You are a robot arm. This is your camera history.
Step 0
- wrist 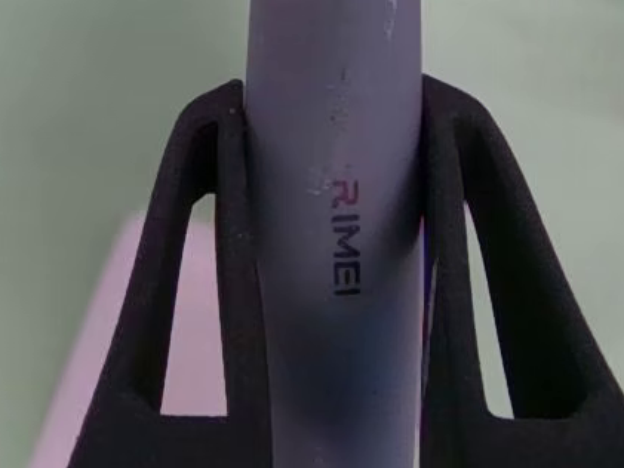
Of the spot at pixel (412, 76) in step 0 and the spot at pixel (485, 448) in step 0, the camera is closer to the spot at pixel (485, 448) in step 0.
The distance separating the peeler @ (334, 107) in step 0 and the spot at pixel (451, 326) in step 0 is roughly 31 millimeters.
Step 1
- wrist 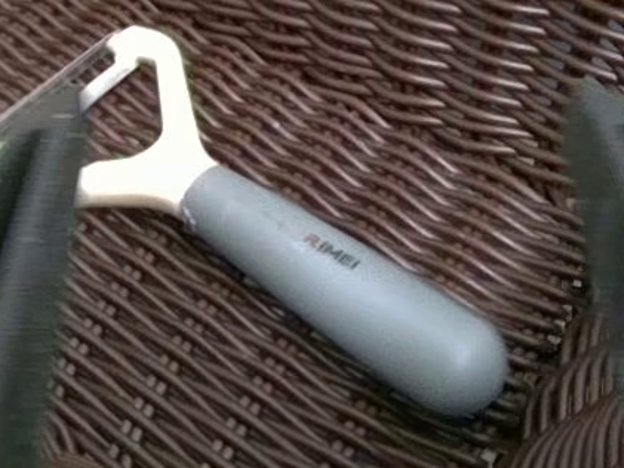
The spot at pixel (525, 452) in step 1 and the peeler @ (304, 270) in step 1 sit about 61 millimeters from each other.
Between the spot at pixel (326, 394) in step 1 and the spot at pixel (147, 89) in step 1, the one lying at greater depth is the spot at pixel (147, 89) in step 1.
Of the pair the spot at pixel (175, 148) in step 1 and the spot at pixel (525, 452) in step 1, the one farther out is the spot at pixel (175, 148) in step 1.
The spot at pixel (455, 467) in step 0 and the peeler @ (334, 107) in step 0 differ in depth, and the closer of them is the spot at pixel (455, 467) in step 0.
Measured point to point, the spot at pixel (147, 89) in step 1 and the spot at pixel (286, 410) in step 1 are 107 millimeters apart.
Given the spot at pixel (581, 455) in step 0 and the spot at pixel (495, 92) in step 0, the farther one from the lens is the spot at pixel (495, 92) in step 0.
